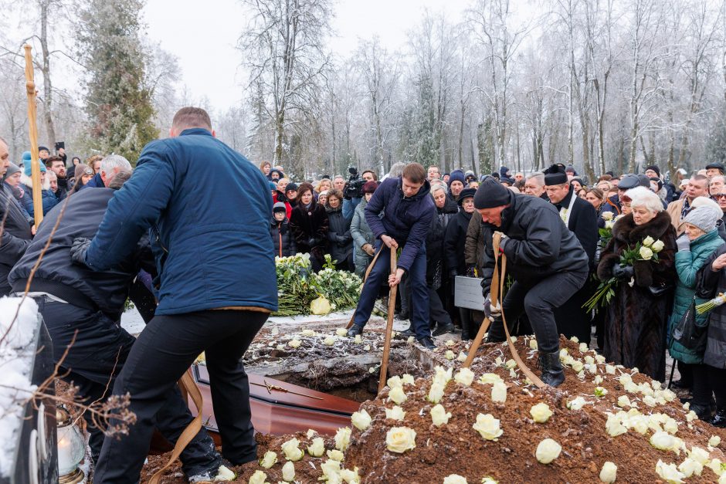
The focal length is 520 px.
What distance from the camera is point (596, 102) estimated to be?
30703 millimetres

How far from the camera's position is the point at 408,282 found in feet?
22.9

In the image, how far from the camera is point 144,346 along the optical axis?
2414 mm

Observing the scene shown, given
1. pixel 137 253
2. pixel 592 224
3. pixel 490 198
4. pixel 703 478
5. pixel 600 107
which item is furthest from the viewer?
pixel 600 107

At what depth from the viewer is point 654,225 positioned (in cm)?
506

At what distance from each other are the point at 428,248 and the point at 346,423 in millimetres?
3433

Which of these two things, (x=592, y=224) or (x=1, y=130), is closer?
(x=592, y=224)

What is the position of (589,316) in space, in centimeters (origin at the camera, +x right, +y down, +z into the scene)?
(264, 87, 605)

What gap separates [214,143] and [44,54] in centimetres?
2043

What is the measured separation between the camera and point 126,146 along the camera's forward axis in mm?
16812

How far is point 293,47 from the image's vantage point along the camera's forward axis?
2252 centimetres

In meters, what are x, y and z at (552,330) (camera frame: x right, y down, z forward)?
(1.52, 0.70, 4.15)

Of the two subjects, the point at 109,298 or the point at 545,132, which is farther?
the point at 545,132

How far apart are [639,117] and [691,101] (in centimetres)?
310

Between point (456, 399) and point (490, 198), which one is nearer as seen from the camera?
point (456, 399)

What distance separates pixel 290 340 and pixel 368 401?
8.50 feet

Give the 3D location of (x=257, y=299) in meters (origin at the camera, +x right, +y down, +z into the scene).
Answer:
(-0.52, 0.28, 2.55)

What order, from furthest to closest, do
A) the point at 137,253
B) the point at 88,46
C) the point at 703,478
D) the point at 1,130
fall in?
the point at 1,130 → the point at 88,46 → the point at 137,253 → the point at 703,478

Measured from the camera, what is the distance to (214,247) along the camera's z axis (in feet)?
8.10

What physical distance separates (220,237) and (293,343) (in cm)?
257

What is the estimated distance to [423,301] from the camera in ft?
19.1

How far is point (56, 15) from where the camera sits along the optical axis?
752 inches

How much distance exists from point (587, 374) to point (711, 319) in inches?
47.9
